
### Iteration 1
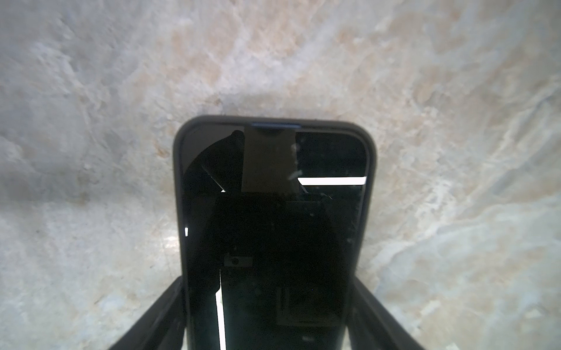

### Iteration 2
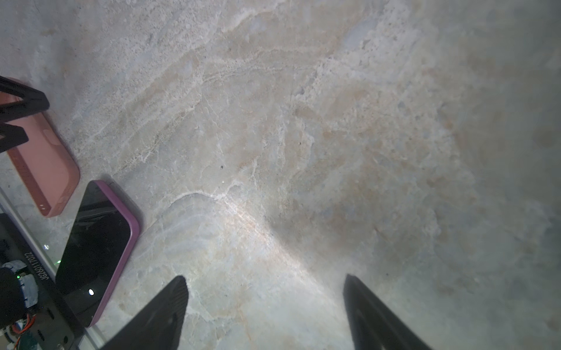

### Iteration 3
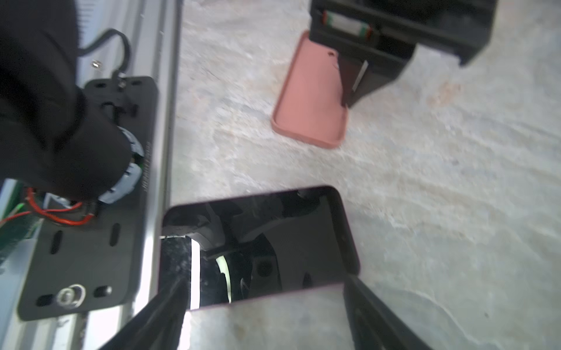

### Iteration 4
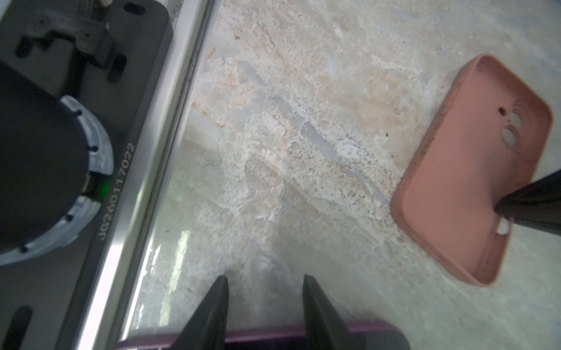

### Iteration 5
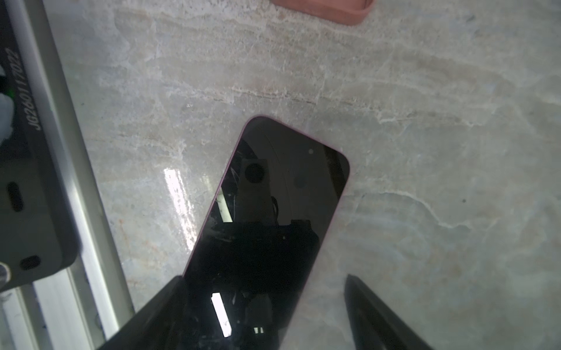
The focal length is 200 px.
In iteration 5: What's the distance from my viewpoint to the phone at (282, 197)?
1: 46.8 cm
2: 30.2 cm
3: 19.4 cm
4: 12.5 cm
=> 4
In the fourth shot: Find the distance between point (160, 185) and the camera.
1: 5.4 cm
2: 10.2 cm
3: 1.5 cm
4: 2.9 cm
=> 2
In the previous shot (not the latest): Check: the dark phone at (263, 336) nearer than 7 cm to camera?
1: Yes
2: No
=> 2
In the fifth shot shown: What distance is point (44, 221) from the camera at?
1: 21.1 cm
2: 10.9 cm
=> 2
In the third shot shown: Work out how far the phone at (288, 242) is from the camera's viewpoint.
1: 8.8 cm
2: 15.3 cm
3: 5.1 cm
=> 2
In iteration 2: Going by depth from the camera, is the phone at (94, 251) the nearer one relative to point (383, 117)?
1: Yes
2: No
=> 2
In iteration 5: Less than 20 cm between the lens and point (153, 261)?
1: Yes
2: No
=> 1
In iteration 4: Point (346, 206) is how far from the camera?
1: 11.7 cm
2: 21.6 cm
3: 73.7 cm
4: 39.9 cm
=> 1
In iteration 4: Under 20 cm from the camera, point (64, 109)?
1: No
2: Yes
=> 2
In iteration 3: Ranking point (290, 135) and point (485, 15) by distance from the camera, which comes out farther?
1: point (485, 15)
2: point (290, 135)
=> 2
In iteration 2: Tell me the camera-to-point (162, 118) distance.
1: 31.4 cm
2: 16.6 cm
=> 2
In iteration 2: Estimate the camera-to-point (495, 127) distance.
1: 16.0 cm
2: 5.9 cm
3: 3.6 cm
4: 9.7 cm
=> 4
